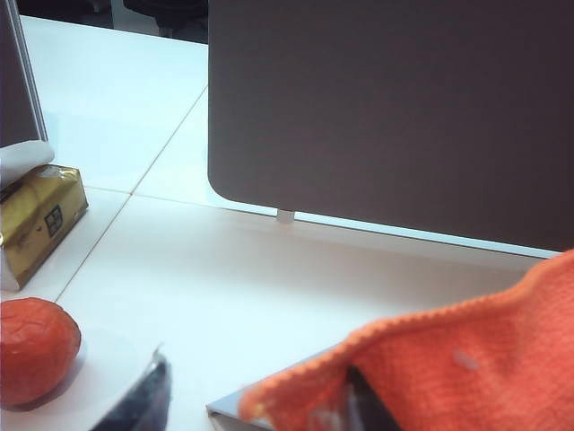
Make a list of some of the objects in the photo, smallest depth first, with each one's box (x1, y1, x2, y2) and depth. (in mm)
- red fruit: [0, 298, 81, 406]; 277 mm
- gold tissue pack: [0, 165, 88, 291]; 396 mm
- dark gray partition panel: [209, 0, 574, 251]; 425 mm
- dark gray partition panel: [0, 0, 47, 147]; 467 mm

